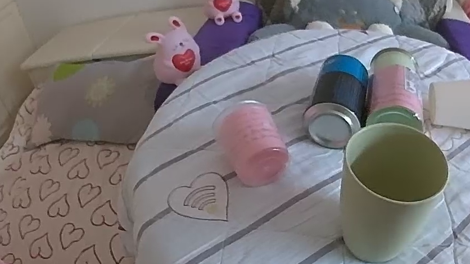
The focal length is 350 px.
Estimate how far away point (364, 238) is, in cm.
25.6
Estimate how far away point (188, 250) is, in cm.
31.3
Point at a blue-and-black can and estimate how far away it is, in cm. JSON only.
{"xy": [336, 100], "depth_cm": 34.6}
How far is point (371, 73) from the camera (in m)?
0.40
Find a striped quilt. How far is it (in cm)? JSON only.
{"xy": [256, 260], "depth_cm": 29.8}
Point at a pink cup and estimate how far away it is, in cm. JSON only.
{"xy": [252, 142], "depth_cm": 32.8}
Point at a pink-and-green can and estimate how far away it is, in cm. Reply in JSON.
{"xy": [394, 92], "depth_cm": 34.1}
